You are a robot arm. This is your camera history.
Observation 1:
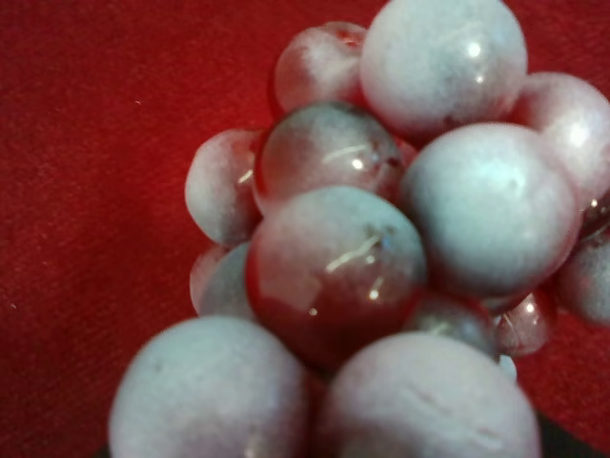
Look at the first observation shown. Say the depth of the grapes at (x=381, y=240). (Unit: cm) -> About 8.3 cm
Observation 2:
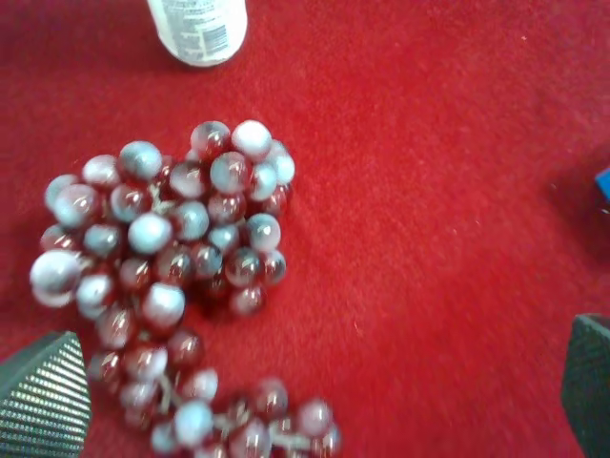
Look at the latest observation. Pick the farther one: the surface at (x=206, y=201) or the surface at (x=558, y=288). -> The surface at (x=558, y=288)
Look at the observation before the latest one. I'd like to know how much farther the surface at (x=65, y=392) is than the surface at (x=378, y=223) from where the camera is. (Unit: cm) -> About 8.5 cm
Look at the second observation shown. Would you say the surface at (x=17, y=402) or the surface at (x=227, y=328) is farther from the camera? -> The surface at (x=227, y=328)
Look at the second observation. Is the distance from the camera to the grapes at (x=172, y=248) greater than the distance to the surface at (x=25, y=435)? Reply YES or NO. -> YES
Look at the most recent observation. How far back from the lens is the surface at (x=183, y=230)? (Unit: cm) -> About 26.5 cm
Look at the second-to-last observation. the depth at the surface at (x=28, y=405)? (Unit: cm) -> About 16.8 cm
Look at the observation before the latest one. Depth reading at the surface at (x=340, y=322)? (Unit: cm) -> About 8.2 cm
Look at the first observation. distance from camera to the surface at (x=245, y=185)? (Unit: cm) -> About 11.3 cm
